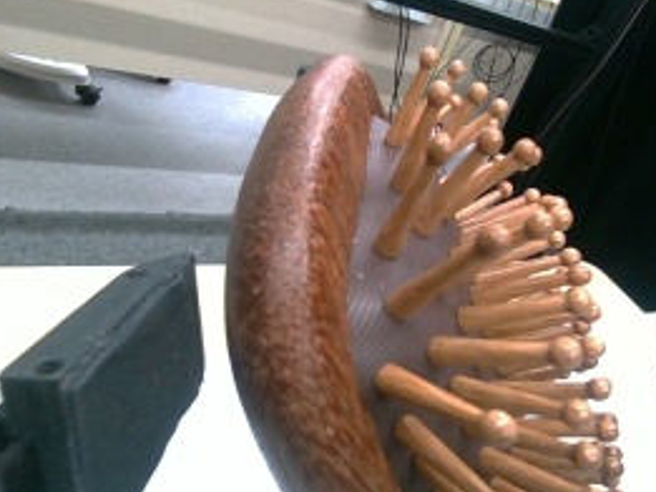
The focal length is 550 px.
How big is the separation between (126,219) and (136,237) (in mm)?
65

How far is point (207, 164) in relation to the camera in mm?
1654

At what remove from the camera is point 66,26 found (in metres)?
1.15

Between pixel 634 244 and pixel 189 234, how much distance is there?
3.712 ft

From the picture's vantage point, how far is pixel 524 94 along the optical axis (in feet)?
4.18

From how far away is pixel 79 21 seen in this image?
1.15 m

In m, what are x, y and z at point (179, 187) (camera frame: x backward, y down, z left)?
(-1.520, -0.160, 0.396)

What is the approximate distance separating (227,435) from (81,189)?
4.166 feet

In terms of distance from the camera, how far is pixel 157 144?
1.66m

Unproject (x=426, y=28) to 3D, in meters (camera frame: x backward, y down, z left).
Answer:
(-1.378, -0.558, -0.253)

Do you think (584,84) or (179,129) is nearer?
(584,84)

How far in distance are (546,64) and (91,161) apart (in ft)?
3.85

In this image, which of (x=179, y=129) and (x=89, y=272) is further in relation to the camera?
(x=179, y=129)

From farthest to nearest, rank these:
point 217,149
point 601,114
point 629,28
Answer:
point 217,149
point 601,114
point 629,28

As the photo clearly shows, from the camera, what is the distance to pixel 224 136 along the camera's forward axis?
1.82m

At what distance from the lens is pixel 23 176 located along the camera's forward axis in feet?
4.47

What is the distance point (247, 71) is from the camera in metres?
1.33

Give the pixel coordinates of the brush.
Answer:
(348, 322)
